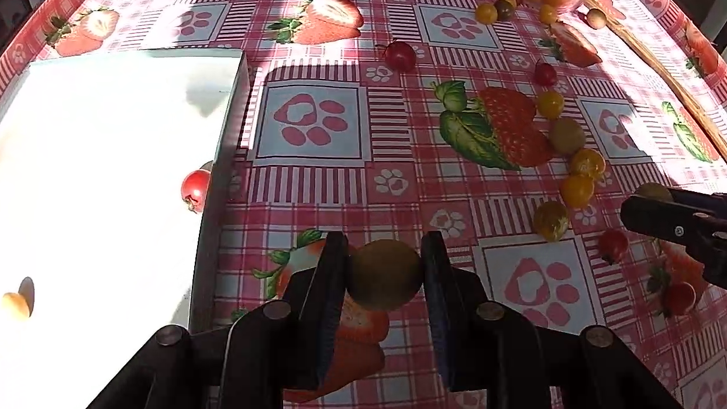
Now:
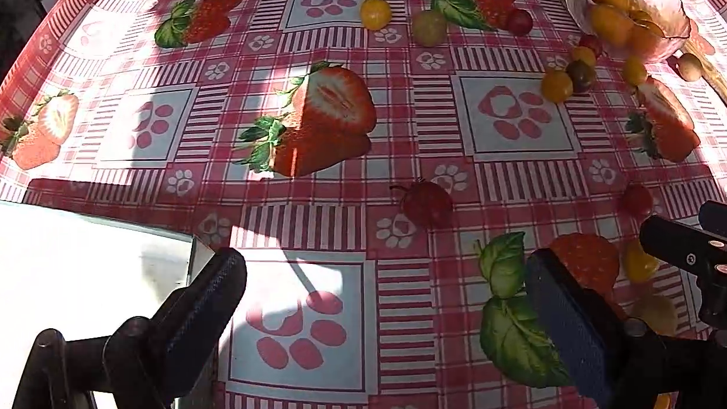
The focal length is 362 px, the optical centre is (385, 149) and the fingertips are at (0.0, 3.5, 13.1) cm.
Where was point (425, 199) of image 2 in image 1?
[398, 54]
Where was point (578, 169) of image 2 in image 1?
[501, 57]
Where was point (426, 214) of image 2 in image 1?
[399, 58]
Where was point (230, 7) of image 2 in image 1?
out of view
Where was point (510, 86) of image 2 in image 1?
[453, 14]
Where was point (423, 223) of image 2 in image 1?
[396, 68]
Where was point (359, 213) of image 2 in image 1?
[354, 64]
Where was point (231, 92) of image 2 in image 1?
[258, 6]
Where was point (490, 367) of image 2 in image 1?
[449, 149]
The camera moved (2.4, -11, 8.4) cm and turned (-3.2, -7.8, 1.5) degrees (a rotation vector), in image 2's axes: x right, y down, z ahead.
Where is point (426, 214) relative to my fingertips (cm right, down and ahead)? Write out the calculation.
Match in image 1: (399, 58)
Lens distortion: small
Without the rotation = (399, 58) rotated by (3.2, 7.8, -1.5) degrees = (447, 34)
Parallax in y = 34 − 214 = -180 px
Pixels from centre = 34 − 149 = -115 px
Depth = (focal length × move down − pixels from centre × move ahead) ÷ parallax = (362 × (-11) − (-115) × 8.4) ÷ (-180) = (-3982 − (-966)) ÷ (-180) = -3016 ÷ (-180) = 16.8 cm
Right of the camera = (x − centre x) × depth ÷ focal length = (426 − 385) × 16.8 ÷ 362 = 1.9 cm
Down from the camera = (y − centre y) × depth ÷ focal length = (214 − 149) × 16.8 ÷ 362 = 3.0 cm
From the fingertips = (right, down, depth) − fingertips = (1.9, 3.0, 16.8) − (0.0, 3.5, 13.1) = (1.9, -0.5, 3.7) cm
Between the fingers? no
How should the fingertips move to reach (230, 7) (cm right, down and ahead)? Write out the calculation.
Match in image 1: out of view, so can't triangulate
Depth by eye ≈ 28.7 cm
Right of the camera ≈ -13.9 cm
Down from the camera ≈ -12.9 cm
From the fingertips = (right, down, depth) − fingertips = (-13.9, -12.9, 28.7) − (0.0, 3.5, 13.1) = (-13.9, -16.4, 15.6) cm
Between the fingers? no
